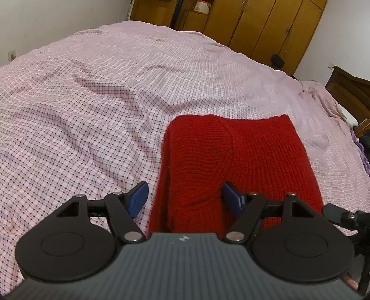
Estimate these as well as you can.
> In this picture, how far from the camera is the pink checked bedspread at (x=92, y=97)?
247 millimetres
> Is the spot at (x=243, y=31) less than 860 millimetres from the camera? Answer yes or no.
no
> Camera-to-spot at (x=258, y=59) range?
2293 millimetres
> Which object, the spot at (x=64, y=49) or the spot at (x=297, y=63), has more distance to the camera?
the spot at (x=297, y=63)
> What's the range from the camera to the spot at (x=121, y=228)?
65 millimetres
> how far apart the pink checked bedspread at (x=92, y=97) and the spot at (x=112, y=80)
50 millimetres
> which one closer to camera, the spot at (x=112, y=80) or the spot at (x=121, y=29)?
the spot at (x=112, y=80)
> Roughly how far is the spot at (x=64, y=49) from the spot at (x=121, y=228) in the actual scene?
566 millimetres
